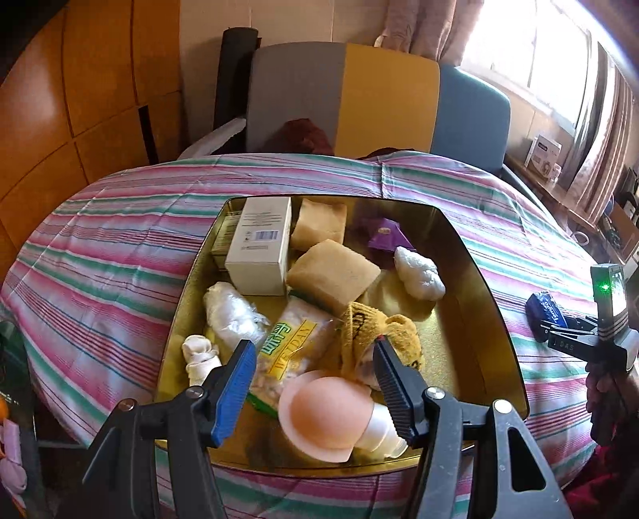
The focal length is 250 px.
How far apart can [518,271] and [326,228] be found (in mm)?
335

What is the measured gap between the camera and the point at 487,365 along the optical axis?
7.14 inches

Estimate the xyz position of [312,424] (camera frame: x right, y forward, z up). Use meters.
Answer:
(-0.001, 0.127, -0.087)

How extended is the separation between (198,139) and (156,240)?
119.4 centimetres

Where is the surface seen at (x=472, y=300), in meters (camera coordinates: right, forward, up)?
(0.164, 0.216, -0.023)

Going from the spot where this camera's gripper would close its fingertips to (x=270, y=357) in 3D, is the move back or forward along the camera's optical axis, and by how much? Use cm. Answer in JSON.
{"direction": "forward", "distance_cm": 4.0}

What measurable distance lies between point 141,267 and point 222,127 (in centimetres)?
72.8

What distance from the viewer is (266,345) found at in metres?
0.179

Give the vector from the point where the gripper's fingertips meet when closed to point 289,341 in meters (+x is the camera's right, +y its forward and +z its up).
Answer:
(-0.018, 0.051, -0.013)

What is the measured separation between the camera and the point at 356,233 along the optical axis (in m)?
0.311

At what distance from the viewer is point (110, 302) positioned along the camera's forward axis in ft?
0.739

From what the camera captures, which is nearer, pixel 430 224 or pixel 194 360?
pixel 194 360

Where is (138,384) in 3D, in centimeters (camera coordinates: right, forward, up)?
(-16.3, 16.9, -9.8)

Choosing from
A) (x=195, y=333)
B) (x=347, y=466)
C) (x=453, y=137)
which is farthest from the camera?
(x=453, y=137)

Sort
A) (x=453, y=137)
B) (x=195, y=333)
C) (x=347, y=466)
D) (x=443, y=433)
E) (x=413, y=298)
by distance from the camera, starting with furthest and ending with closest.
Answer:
(x=453, y=137)
(x=413, y=298)
(x=195, y=333)
(x=347, y=466)
(x=443, y=433)

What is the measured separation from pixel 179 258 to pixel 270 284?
0.479ft

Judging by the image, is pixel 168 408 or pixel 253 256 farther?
pixel 253 256

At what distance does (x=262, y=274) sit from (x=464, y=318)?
21.5cm

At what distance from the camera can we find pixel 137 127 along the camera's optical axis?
71.5 cm

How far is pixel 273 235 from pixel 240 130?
0.844 metres

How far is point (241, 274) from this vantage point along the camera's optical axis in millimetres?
214

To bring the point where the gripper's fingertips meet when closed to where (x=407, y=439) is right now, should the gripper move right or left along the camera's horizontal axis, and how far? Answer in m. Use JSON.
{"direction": "right", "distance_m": 0.030}

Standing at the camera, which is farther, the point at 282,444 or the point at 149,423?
the point at 282,444

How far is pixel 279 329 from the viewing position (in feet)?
0.625

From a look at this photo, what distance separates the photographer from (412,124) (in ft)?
2.454

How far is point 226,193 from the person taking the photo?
378 millimetres

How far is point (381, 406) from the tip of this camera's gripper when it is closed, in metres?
0.074
